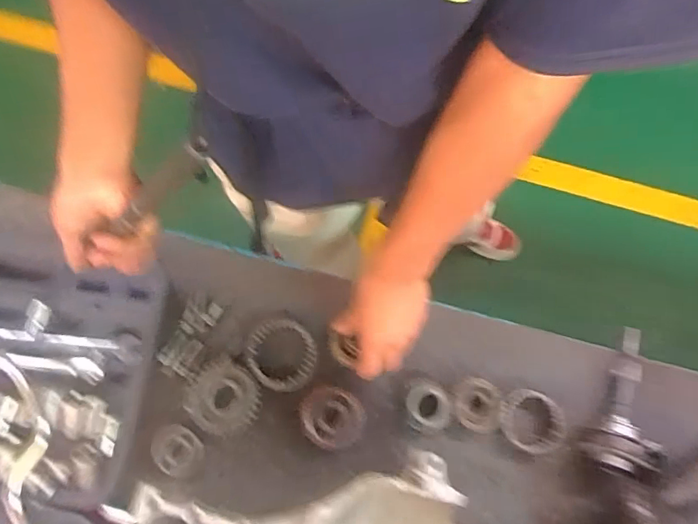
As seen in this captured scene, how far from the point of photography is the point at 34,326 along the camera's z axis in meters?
0.553

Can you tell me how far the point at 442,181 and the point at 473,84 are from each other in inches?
3.01

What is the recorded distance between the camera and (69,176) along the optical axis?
0.394m

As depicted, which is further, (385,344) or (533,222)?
(533,222)

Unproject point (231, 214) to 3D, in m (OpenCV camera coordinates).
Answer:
(-0.158, -0.063, 0.637)

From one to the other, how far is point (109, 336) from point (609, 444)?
0.588 m

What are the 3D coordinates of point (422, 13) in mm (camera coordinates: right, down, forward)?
(42, -140, 267)

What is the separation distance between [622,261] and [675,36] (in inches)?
52.05

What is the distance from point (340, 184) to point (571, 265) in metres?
1.157

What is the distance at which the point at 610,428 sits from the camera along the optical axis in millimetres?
534

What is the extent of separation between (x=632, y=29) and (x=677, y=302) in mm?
1339

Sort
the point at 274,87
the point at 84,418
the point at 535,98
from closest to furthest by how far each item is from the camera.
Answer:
the point at 535,98
the point at 274,87
the point at 84,418

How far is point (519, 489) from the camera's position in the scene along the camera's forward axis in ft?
1.805

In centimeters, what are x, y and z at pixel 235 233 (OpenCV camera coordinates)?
(-15.3, -3.8, 63.9)

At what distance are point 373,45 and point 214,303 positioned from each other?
0.405 m

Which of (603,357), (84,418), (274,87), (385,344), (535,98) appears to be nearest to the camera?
(535,98)

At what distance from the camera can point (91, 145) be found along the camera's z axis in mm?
392

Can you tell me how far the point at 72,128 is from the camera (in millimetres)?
395

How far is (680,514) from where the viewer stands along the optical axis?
436mm

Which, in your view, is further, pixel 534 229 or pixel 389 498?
pixel 534 229

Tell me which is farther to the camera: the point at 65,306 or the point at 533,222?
the point at 533,222

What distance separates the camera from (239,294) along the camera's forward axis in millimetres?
593

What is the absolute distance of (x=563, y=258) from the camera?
142.8 cm
